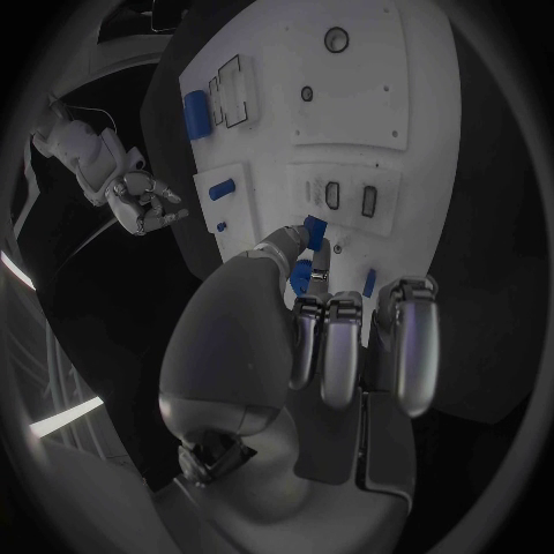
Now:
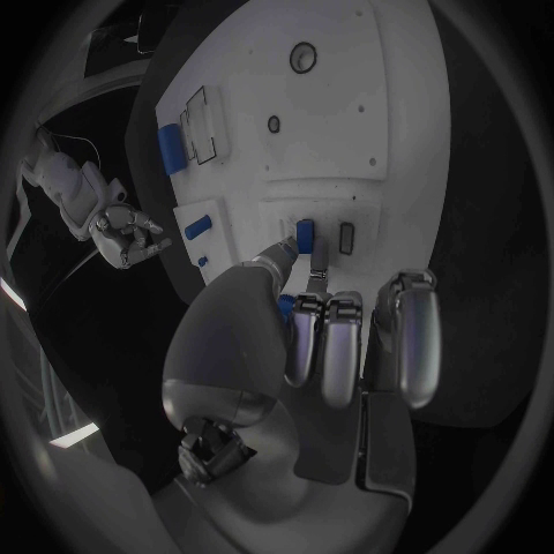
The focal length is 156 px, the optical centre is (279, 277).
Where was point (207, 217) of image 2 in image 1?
[230, 180]
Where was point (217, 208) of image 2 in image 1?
[242, 171]
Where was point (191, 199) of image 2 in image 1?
[213, 164]
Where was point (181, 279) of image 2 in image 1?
[194, 251]
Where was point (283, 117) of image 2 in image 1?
[316, 88]
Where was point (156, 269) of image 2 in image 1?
[169, 240]
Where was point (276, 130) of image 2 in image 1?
[308, 99]
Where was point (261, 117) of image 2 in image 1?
[295, 86]
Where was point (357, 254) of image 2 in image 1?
[378, 217]
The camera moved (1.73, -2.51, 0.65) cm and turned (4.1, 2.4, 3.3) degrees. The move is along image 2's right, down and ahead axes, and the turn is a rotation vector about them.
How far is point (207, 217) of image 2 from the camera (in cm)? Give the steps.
Match in image 1: (230, 180)
Lens distortion: too large to triangulate
Depth ≈ 19.5 cm
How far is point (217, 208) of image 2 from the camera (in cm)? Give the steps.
Match in image 1: (242, 171)
Lens distortion: too large to triangulate
Depth ≈ 18.3 cm
